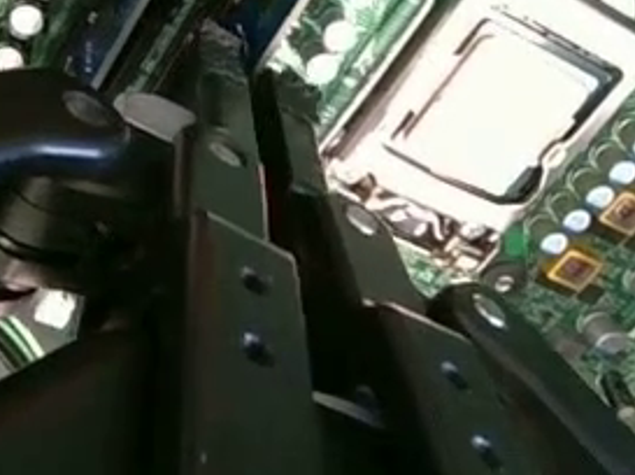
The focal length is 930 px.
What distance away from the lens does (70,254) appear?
0.11 m

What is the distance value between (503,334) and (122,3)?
0.272ft

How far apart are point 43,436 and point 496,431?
4.3 centimetres

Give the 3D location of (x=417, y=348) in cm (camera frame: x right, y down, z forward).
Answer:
(1.0, 1.1, 9.7)

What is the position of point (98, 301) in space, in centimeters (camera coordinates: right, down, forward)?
(-2.6, 0.8, 10.9)

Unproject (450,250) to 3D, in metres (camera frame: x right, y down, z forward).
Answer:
(0.029, 0.003, 0.220)

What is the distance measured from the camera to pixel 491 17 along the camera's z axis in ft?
0.60

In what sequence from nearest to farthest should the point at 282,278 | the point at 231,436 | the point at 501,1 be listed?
the point at 231,436 < the point at 282,278 < the point at 501,1

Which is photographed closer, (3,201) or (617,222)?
(3,201)

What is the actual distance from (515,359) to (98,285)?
0.165 ft

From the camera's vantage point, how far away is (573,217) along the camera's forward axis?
216mm

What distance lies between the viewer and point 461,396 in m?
0.09

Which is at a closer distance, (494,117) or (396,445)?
(396,445)

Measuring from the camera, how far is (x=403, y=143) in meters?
0.20

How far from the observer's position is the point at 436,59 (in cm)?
18.6

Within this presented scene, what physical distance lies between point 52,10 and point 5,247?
2.80 inches

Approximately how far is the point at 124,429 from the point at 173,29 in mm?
112

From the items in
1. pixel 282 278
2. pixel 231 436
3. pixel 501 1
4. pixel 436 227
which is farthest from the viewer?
pixel 436 227

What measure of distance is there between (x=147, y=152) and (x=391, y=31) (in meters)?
0.08

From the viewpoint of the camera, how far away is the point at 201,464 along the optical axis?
6.8 cm

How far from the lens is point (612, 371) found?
0.861ft

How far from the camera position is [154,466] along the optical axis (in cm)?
7.2

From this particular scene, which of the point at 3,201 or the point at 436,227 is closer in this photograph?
the point at 3,201
